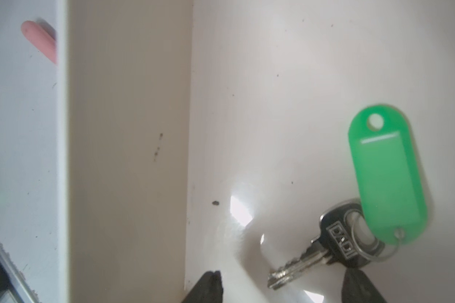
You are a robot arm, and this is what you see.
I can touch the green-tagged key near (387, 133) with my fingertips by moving 5 centimeters to the right, 4 centimeters up and 3 centimeters forward.
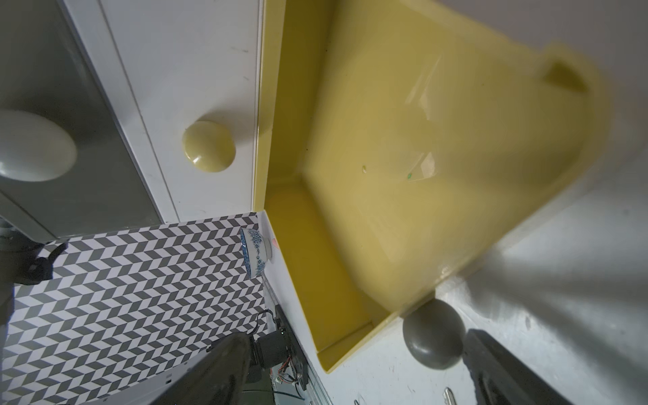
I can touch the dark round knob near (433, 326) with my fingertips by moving 4 centimeters to the right, 0 centimeters up and 0 centimeters forward.
